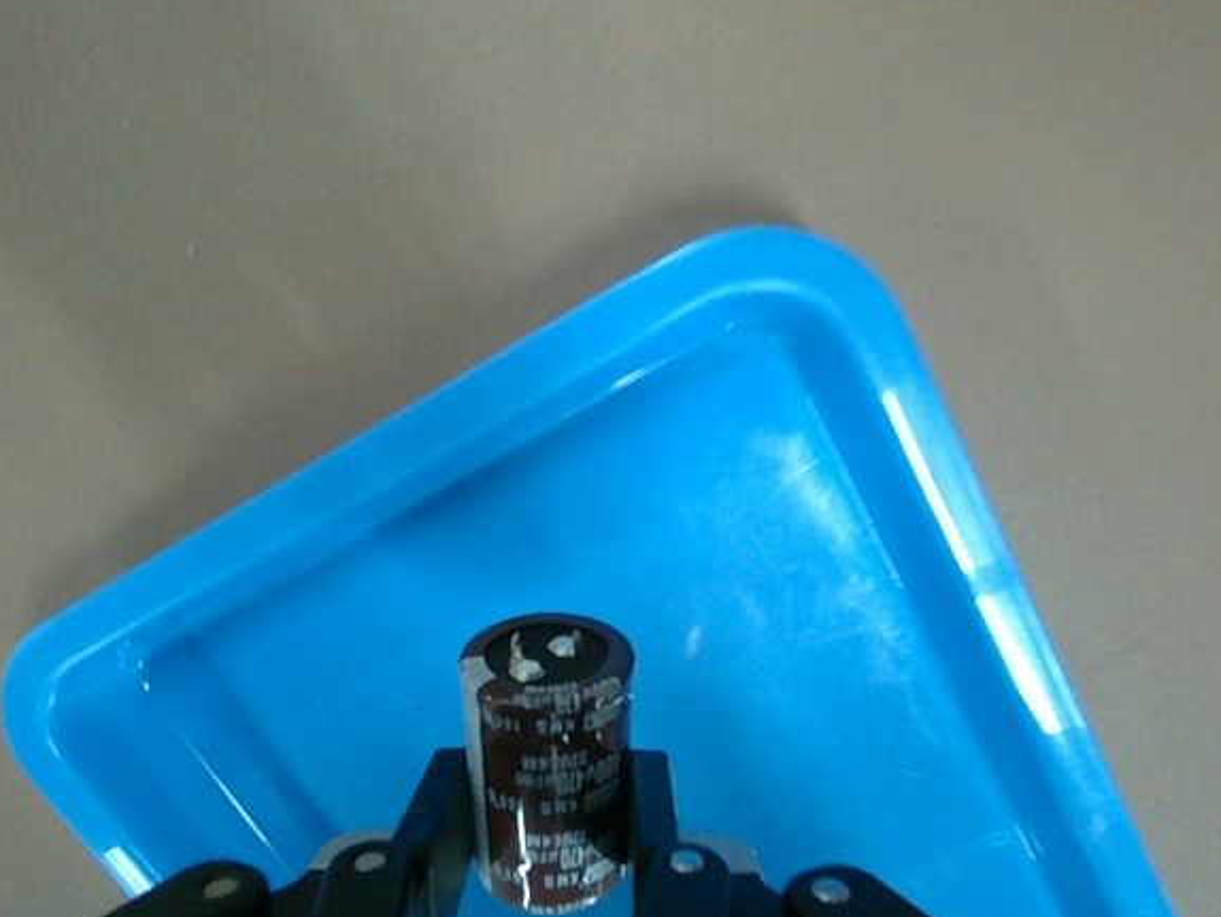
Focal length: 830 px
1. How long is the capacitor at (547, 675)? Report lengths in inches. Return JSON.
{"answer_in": 2.1}
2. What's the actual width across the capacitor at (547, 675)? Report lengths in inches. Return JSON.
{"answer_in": 1.0}
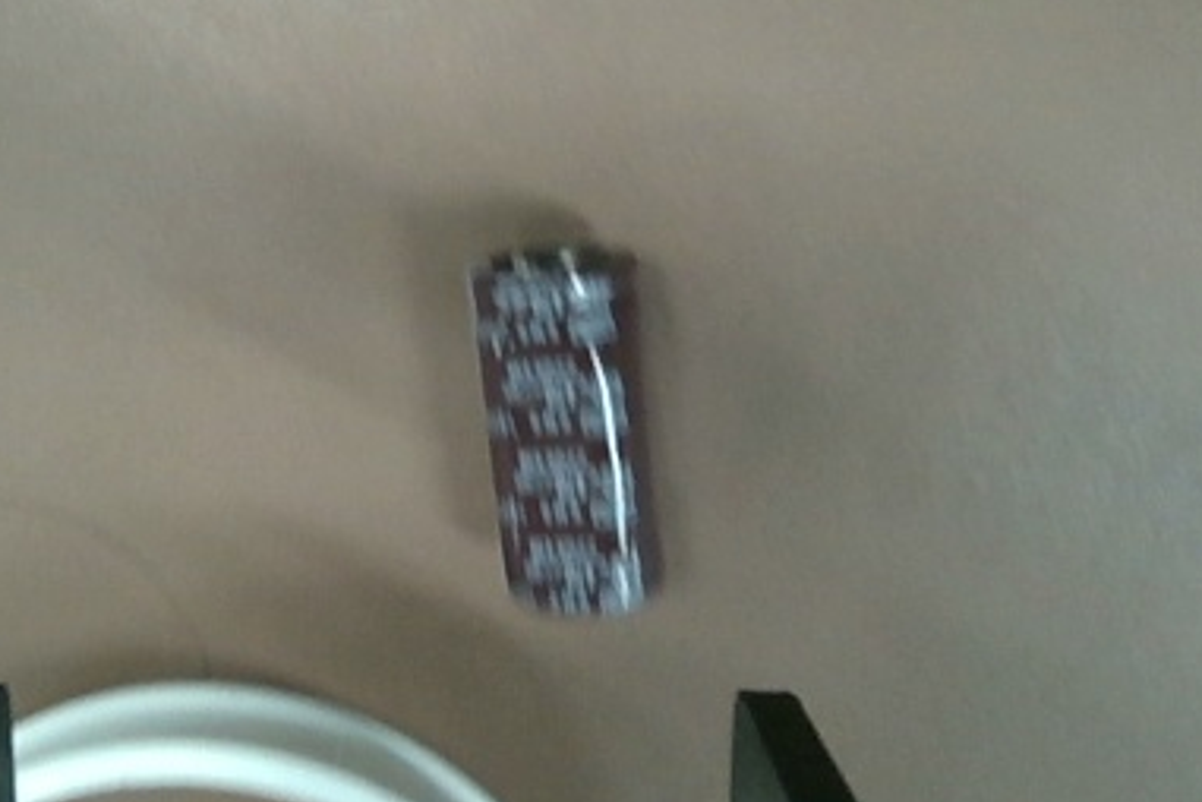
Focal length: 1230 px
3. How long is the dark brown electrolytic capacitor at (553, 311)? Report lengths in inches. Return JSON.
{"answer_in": 2.5}
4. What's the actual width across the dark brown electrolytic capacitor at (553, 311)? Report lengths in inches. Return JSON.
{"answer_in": 1.0}
